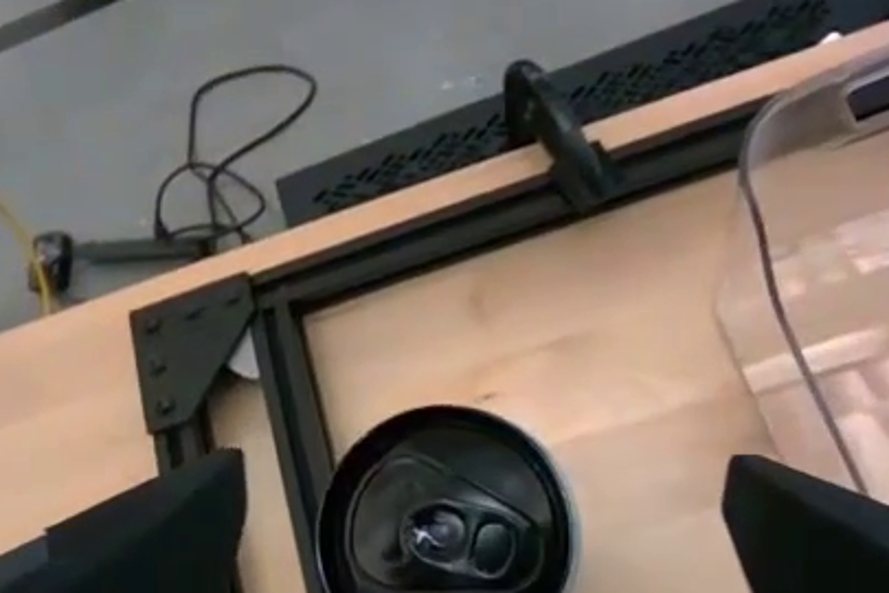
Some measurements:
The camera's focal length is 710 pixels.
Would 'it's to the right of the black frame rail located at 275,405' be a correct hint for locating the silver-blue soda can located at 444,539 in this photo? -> yes
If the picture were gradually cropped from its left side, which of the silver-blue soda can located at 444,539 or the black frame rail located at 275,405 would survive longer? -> the silver-blue soda can
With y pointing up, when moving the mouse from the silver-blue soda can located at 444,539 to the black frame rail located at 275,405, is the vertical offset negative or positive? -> positive
